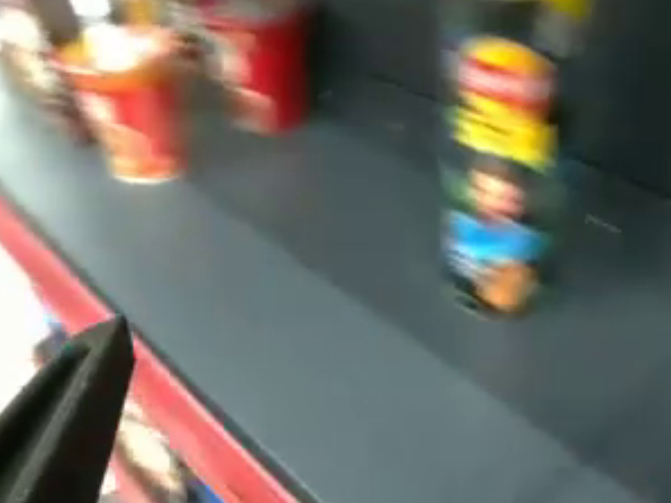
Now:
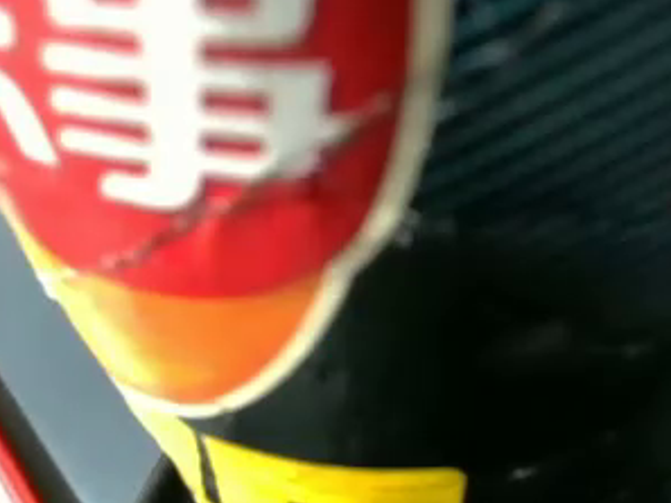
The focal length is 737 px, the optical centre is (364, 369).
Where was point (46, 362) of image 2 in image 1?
[171, 322]
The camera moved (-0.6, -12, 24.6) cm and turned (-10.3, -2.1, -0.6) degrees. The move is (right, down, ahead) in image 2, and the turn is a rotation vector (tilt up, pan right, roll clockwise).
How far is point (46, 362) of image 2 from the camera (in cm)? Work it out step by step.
In image 1: (171, 322)
Lens distortion: small
With the camera's turn undone = (171, 322) rotated by (10.3, 2.1, 0.6) degrees = (196, 185)
Disparity in y = 185 − 362 = -177 px
Pixels from centre = 185 − 369 = -184 px
Depth = (focal length × move down − pixels from centre × move ahead) ÷ disparity = (737 × (-12) − (-184) × 24.6) ÷ (-177) = (-8844 − (-4526.4)) ÷ (-177) = -4317.6 ÷ (-177) = 24.4 cm
